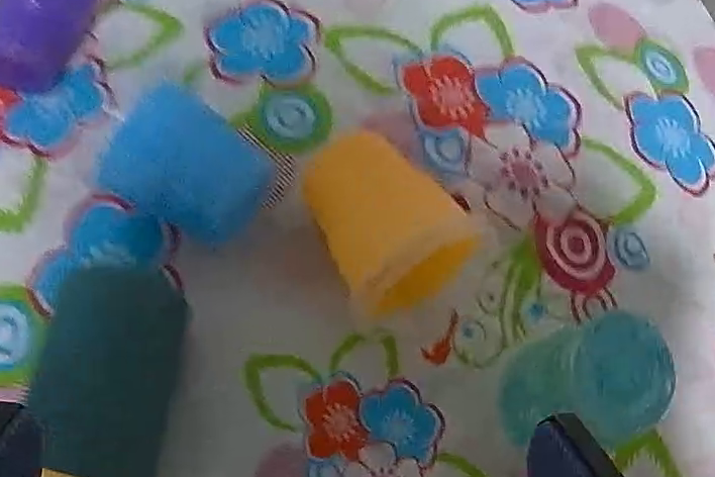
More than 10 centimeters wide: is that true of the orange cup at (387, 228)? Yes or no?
No
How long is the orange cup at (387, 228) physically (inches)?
Around 3.7 inches
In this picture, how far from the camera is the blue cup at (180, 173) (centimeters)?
Around 28.9 centimeters
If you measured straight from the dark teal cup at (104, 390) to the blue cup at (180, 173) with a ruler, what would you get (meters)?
Around 0.106 meters
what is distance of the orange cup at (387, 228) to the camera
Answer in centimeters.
Around 26.3 centimeters
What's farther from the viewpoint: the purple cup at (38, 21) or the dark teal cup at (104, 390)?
The purple cup
